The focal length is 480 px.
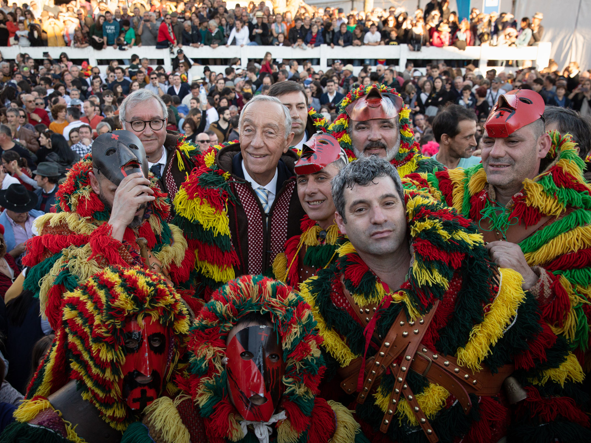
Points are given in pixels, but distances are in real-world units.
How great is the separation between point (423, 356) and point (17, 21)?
64.5 feet

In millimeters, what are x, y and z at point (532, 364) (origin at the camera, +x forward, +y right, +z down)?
(2266, 1118, 675)

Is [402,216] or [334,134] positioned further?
[334,134]

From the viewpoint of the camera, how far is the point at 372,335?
2.27 metres

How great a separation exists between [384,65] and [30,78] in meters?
11.1

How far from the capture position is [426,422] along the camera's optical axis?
217cm

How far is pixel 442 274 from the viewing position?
2.18 meters

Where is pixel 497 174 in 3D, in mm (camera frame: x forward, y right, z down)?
(2828, 1193, -280)

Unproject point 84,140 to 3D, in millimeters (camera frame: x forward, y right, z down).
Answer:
(8056, -3531, -1356)

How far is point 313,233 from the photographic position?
2.90m

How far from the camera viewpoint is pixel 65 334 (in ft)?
6.61

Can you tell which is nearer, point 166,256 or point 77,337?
point 77,337

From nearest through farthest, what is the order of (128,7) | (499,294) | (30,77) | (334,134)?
1. (499,294)
2. (334,134)
3. (30,77)
4. (128,7)

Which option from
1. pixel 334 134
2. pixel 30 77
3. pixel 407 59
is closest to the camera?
pixel 334 134

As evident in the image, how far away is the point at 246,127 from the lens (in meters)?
3.08

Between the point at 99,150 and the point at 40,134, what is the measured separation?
285 inches

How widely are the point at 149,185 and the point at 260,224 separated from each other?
87 centimetres

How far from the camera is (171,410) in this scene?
6.26ft

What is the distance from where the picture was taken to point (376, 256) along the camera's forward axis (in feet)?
7.65

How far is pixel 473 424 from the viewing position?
7.33 feet

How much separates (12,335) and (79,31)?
52.2 ft

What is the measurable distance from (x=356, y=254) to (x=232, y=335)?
818 millimetres

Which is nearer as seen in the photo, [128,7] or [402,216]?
[402,216]
